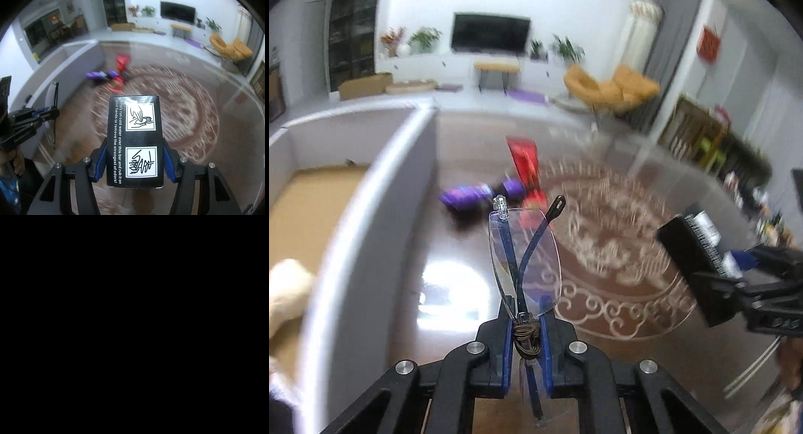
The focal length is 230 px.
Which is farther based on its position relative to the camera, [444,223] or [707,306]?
[444,223]

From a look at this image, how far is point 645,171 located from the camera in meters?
0.510

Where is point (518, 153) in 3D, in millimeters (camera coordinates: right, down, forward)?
(-24, -87, 309)

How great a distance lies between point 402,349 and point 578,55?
3.037m

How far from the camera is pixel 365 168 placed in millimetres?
296

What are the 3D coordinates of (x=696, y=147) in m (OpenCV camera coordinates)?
(1.584, -0.738, 1.821)

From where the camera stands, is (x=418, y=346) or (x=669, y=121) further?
(x=669, y=121)

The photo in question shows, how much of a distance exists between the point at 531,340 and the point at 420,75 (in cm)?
297.5

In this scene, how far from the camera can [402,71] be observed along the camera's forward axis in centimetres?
200.6

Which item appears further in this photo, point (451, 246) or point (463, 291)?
point (451, 246)

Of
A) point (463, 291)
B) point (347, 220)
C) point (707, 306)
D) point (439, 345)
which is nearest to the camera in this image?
point (347, 220)

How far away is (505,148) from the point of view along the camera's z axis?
0.427 m

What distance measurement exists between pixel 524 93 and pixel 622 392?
109.03 inches

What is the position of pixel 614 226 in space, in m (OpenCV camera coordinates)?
(0.119, 0.013, 0.337)

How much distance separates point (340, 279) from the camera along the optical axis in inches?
3.90

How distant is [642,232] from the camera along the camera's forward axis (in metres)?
0.347

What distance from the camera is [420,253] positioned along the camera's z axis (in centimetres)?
23.6

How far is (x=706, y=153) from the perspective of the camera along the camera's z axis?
1.671 metres

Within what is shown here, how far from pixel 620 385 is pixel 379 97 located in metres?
2.807

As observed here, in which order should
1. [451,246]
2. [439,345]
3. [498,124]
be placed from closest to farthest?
[439,345]
[451,246]
[498,124]

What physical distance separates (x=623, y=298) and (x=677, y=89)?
99.73 inches

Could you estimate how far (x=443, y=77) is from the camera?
217.8 centimetres

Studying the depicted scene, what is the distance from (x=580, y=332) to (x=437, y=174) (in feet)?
0.987
